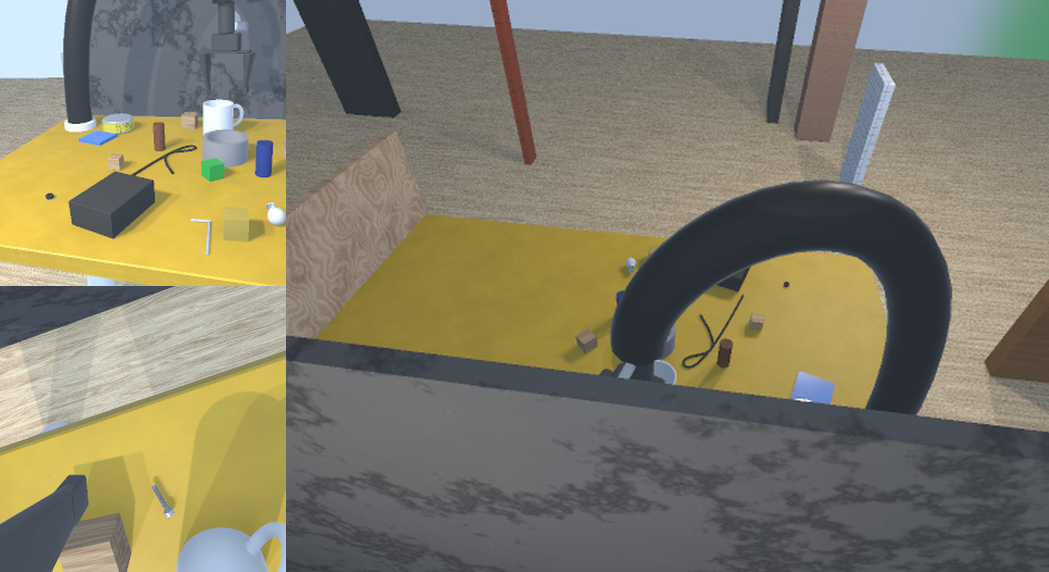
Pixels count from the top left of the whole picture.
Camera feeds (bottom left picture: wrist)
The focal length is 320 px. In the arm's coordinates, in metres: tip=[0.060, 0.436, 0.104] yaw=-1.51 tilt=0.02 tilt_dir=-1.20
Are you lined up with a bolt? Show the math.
Bolt: at (167, 510)
Where the gripper would land: (186, 436)
Gap right in the image: about -0.016 m
Gap up in the image: about -0.057 m
Image right, in the arm's axes = (cos(yaw), sin(yaw)) = (cos(-1.51), sin(-1.51)) = (0.061, -0.998)
Image up, in the arm's axes = (-sin(yaw), cos(yaw)) = (0.998, 0.061)
Move = gap right * image right + gap up * image up = -0.016 * (0.061, -0.998) + (-0.057) * (0.998, 0.061) = (-0.058, 0.012) m
Goal = tip + move = (0.060, 0.436) + (-0.058, 0.012) = (0.002, 0.448) m
Distance to move = sqrt((-0.058)^2 + 0.012^2) = 0.059 m
Lined up (within 0.02 m)? 0.059 >= 0.02, so no
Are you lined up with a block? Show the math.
Block: at (96, 555)
Where the gripper would land: (186, 436)
Gap right in the image: about -0.063 m
Gap up in the image: about -0.072 m
Image right, in the arm's axes = (cos(yaw), sin(yaw)) = (cos(-1.51), sin(-1.51)) = (0.061, -0.998)
Image up, in the arm's axes = (-sin(yaw), cos(yaw)) = (0.998, 0.061)
Move = gap right * image right + gap up * image up = -0.063 * (0.061, -0.998) + (-0.072) * (0.998, 0.061) = (-0.076, 0.058) m
Goal = tip + move = (0.060, 0.436) + (-0.076, 0.058) = (-0.016, 0.494) m
Distance to move = sqrt((-0.076)^2 + 0.058^2) = 0.096 m
Lined up (within 0.02 m)? 0.096 >= 0.02, so no
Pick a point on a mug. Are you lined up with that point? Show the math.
Mug: at (234, 570)
Where the gripper would land: (186, 436)
Gap right in the image: about 0.030 m
Gap up in the image: about -0.076 m
Image right, in the arm's axes = (cos(yaw), sin(yaw)) = (cos(-1.51), sin(-1.51)) = (0.061, -0.998)
Image up, in the arm's axes = (-sin(yaw), cos(yaw)) = (0.998, 0.061)
Move = gap right * image right + gap up * image up = 0.030 * (0.061, -0.998) + (-0.076) * (0.998, 0.061) = (-0.074, -0.035) m
Goal = tip + move = (0.060, 0.436) + (-0.074, -0.035) = (-0.014, 0.401) m
Distance to move = sqrt((-0.074)^2 + (-0.035)^2) = 0.082 m
Lined up (within 0.02 m)? 0.082 >= 0.02, so no
